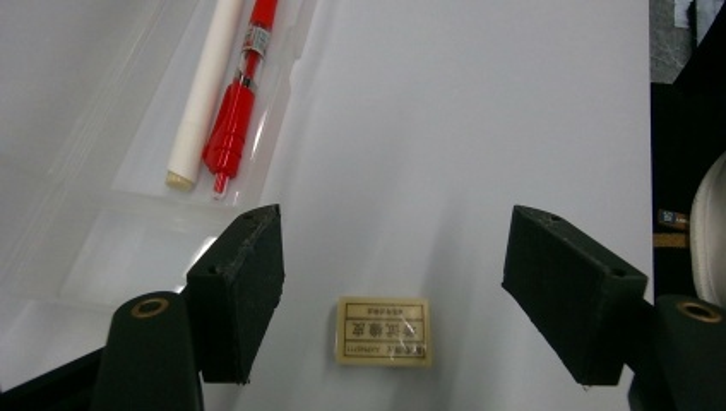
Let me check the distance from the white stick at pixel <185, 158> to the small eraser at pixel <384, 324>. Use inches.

~4.2 inches

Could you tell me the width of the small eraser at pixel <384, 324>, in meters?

~0.022 meters

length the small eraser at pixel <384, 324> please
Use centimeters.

~3.1 centimeters

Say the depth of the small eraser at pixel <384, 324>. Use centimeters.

~12.7 centimeters

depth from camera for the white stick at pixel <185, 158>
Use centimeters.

~15.9 centimeters

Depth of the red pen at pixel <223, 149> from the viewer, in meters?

~0.162 meters

